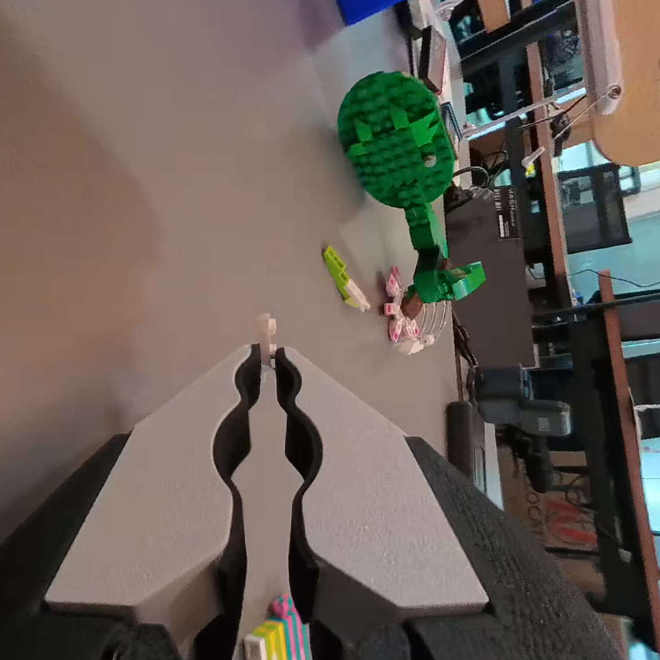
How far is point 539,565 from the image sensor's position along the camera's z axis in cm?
7.0

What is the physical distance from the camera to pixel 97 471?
0.259ft

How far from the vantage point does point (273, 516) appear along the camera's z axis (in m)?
0.192

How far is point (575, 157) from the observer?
386.9cm

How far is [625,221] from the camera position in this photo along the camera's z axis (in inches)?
96.59

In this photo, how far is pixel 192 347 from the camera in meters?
0.169

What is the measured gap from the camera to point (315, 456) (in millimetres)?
90

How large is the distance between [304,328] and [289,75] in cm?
14.9

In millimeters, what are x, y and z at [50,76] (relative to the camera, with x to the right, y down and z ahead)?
(-86, -75, 139)

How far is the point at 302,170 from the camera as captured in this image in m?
0.277

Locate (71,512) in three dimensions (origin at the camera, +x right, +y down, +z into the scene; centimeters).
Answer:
(-4.5, 3.2, 6.9)

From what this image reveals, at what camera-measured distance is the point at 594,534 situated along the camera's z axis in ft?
11.284

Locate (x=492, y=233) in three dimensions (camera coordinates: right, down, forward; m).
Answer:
(0.207, -0.119, 0.669)
